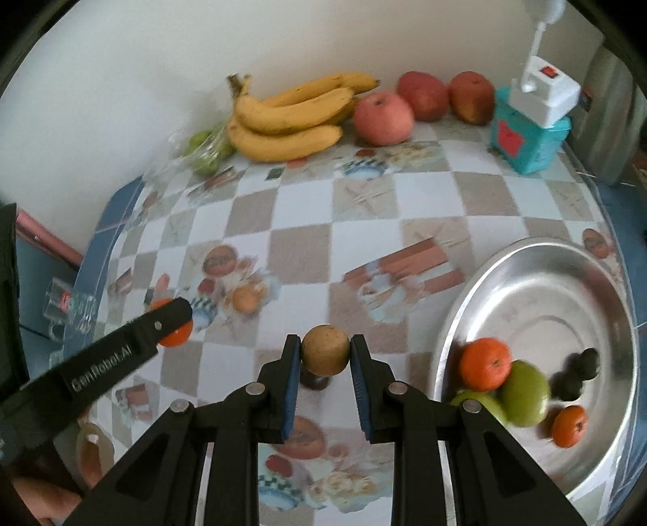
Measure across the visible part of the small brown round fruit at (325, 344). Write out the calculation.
Actual span ≈ 2.5 cm
Endpoints: (325, 324), (325, 377)
Span in the image = 377 - 324 = 53 px
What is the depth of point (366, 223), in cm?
22.6
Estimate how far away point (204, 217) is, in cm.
30.0
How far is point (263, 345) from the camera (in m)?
0.211
